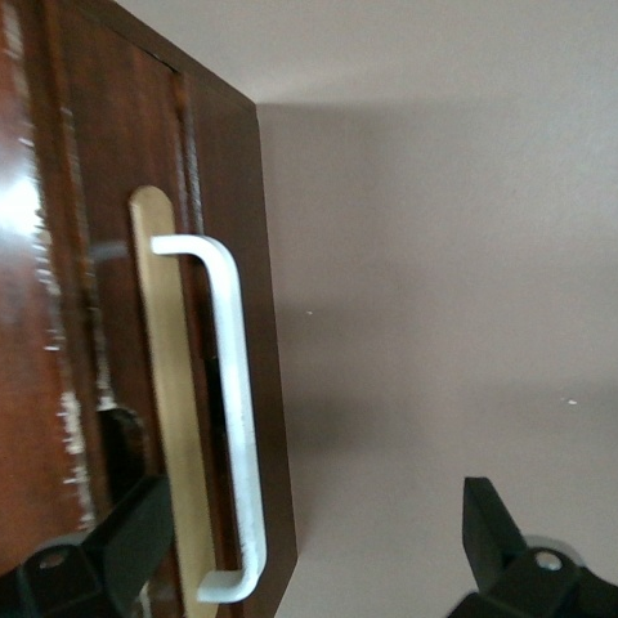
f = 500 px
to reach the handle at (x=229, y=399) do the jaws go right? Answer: No
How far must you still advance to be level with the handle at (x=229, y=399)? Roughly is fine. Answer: 2 in more.
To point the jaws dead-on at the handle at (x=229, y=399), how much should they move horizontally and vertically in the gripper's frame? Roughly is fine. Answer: Move the gripper 2 in to the left and 1 in up.
